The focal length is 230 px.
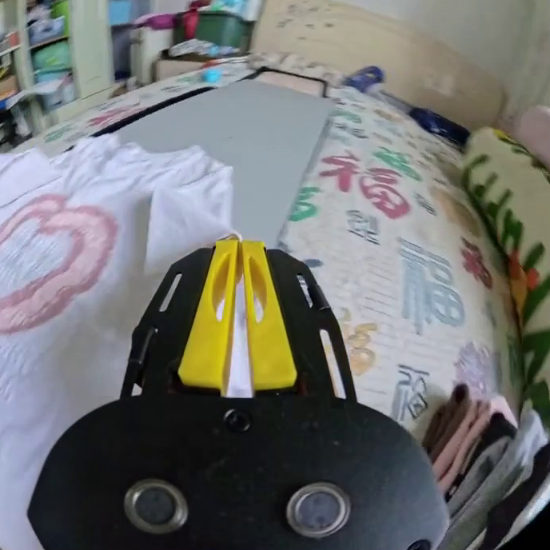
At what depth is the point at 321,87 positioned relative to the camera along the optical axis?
1167mm

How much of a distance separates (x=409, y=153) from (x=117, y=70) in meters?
3.650

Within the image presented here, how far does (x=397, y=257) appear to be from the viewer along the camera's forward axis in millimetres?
419

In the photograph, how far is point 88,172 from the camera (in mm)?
351

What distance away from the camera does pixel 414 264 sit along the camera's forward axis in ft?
1.379

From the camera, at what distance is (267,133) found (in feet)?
1.912

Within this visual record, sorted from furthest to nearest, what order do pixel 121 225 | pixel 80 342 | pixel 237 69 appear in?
pixel 237 69 → pixel 121 225 → pixel 80 342

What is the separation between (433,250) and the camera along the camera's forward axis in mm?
463

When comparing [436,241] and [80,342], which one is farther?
[436,241]

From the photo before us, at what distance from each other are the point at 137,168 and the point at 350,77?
2114mm

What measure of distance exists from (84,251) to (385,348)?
478 mm

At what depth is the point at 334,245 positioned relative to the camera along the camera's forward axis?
0.396 m

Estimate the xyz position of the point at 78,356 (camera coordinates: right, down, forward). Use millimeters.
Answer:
(-230, 108, 198)

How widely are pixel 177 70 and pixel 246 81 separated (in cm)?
104.1

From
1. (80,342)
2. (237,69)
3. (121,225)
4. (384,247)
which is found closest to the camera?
(80,342)

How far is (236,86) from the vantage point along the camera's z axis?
0.883 metres

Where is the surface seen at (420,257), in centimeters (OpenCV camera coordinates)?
(31.3, -2.9, 43.6)

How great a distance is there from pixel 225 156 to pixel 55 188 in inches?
15.88

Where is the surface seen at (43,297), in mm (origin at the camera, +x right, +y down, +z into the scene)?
(-319, 44, 209)

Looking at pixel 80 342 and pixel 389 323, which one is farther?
pixel 389 323

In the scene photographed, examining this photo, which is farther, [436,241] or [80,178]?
[436,241]

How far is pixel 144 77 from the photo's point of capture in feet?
5.230

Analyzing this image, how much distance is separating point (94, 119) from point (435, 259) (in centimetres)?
116.4
